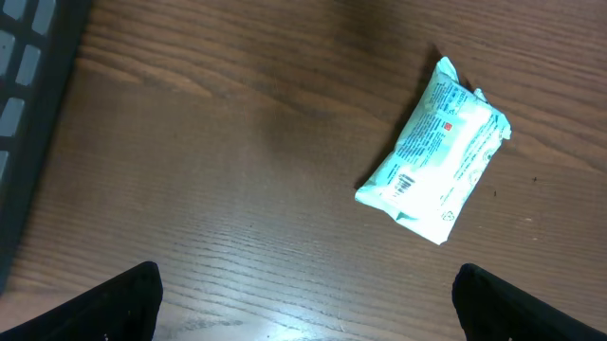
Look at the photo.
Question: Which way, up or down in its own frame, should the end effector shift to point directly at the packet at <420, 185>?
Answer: down

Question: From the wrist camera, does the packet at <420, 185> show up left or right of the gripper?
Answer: right

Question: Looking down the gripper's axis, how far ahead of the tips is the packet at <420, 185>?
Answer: 5.5 in

